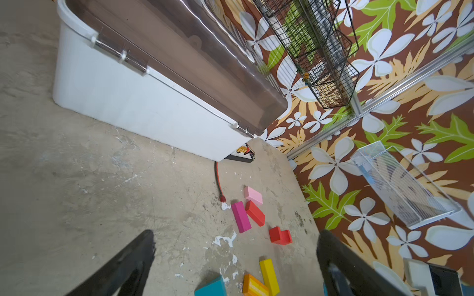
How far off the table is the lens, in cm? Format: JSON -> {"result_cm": 26.0}
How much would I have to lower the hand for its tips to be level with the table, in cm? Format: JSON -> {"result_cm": 18.8}
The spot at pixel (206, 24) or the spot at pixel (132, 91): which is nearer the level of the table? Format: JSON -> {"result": "spot at pixel (132, 91)"}
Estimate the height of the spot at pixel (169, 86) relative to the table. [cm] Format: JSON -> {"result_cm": 12.7}
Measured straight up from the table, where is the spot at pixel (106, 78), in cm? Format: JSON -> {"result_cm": 8.8}
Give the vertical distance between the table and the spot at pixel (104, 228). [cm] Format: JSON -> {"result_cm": 0.0}
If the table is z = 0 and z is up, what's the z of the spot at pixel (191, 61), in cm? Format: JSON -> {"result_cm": 17.0}
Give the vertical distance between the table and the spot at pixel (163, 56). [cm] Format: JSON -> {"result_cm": 15.4}
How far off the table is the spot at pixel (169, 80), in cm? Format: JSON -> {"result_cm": 13.5}
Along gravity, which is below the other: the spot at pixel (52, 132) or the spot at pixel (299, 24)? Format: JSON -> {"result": "spot at pixel (52, 132)"}
